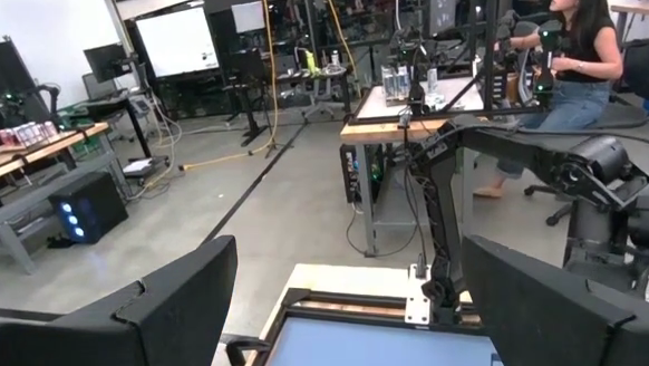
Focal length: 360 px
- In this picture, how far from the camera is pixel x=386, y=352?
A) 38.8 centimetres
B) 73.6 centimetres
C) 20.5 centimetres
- B
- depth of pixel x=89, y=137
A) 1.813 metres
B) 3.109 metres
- B
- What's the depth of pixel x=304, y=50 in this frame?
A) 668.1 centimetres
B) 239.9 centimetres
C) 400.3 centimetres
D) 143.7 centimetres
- C
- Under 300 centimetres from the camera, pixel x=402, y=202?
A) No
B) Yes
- B
